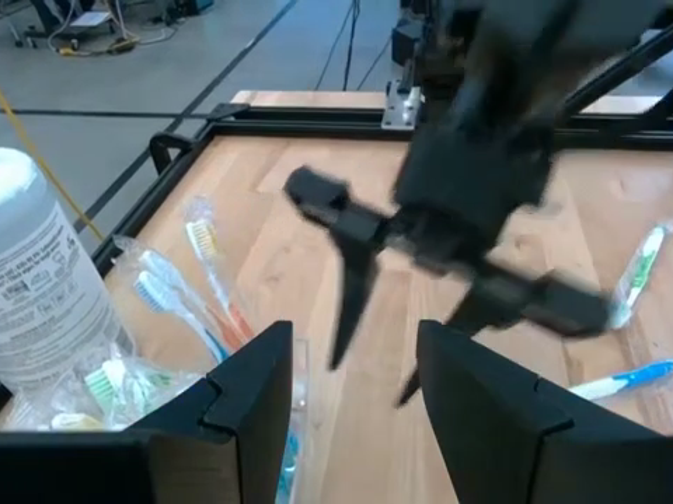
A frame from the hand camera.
(1) Okay, point x=79, y=136 versus point x=272, y=80: which one's closer to the camera?
Solution: Point x=79, y=136.
(2) If you measured straight from point x=480, y=55 to point x=108, y=158 with a ruler, what would you get?
Solution: 2.63 metres.
(3) Can you tell how far point x=480, y=55 is from the camera?
Solution: 0.20 metres.
(4) In this picture, how far from the camera is point x=86, y=352?
Solution: 0.35 metres.
(5) Give me the depth of point x=153, y=445.
Solution: 0.03 metres.
